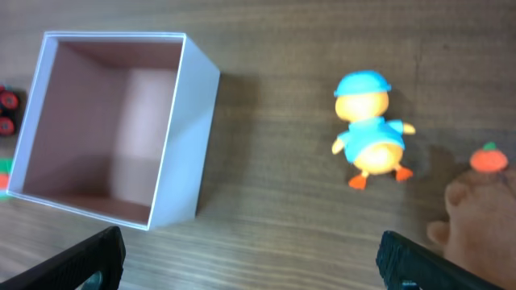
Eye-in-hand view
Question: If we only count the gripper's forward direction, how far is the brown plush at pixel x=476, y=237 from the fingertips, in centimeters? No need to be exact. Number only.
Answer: 8

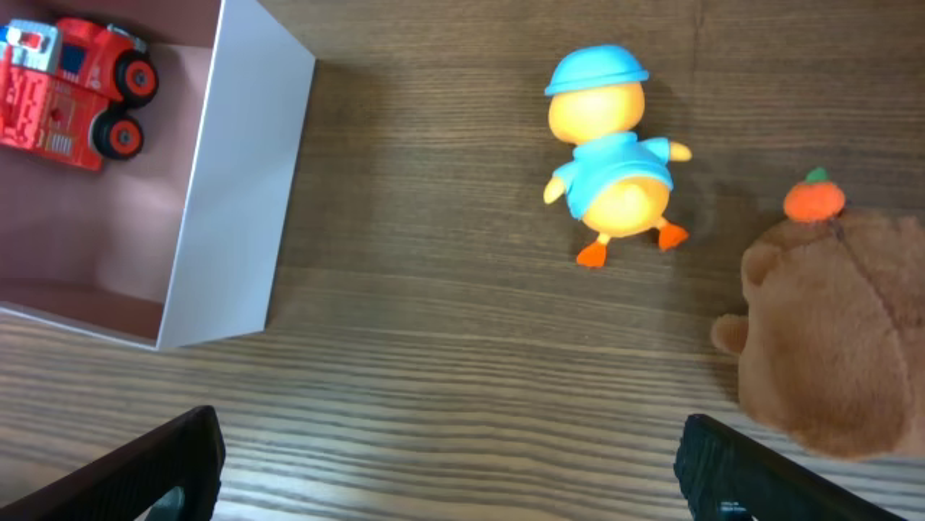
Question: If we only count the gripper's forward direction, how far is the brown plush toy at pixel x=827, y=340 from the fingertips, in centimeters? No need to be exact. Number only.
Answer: 9

